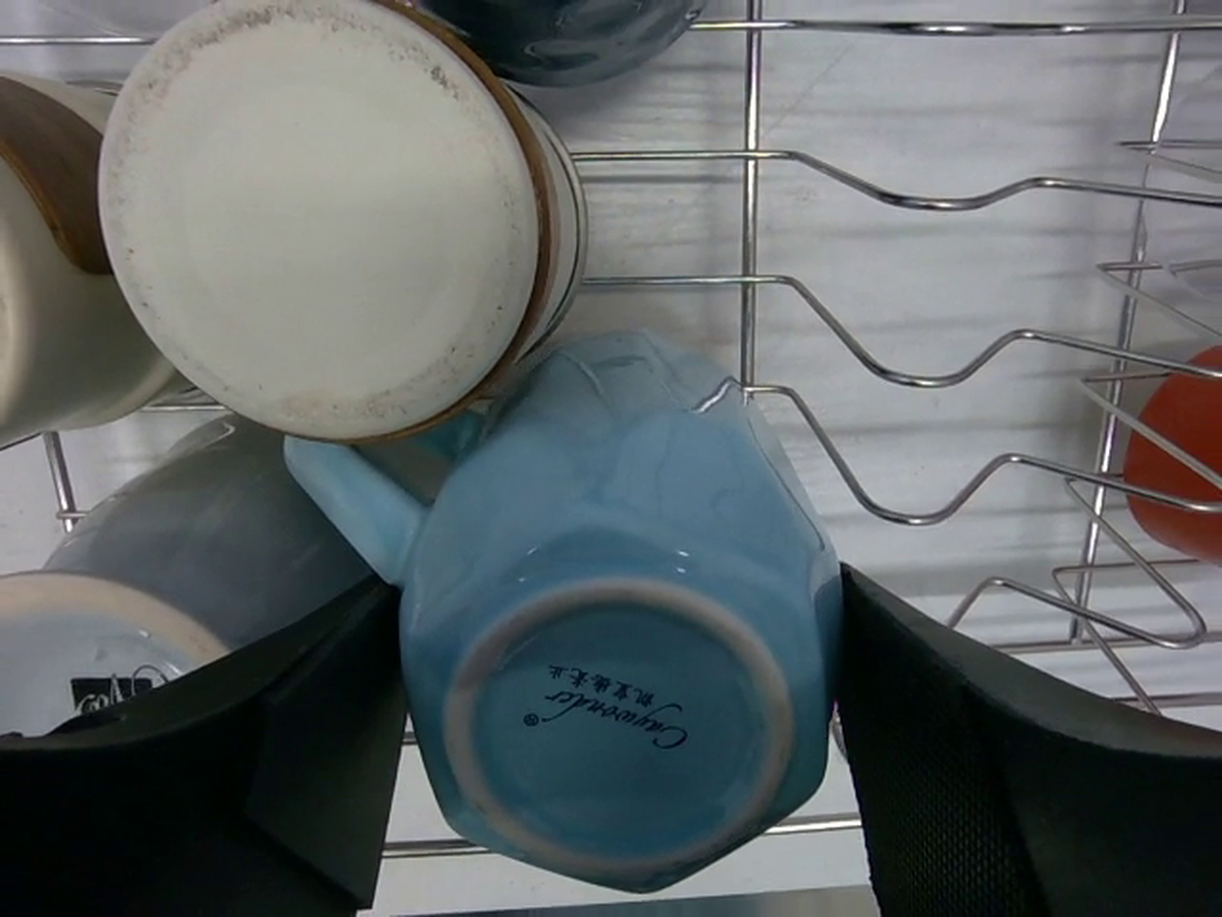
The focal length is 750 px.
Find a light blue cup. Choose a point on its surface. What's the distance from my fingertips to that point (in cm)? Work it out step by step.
Where the fingertips would meet: pixel (619, 560), depth ≈ 14.9 cm
Light blue cup: pixel (621, 650), depth ≈ 9.6 cm
Forward = object depth - fingertip depth = 9.6 - 14.9 = -5.3 cm
Right of the fingertips ≈ 0.1 cm
Down from the fingertips ≈ 0.5 cm
Straight-line distance = √(forward² + right² + down²) = √((-5.3)² + 0.1² + 0.5²) = 5.3 cm
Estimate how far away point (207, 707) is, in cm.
7.5
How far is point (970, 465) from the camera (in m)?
0.242
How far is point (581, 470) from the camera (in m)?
0.105
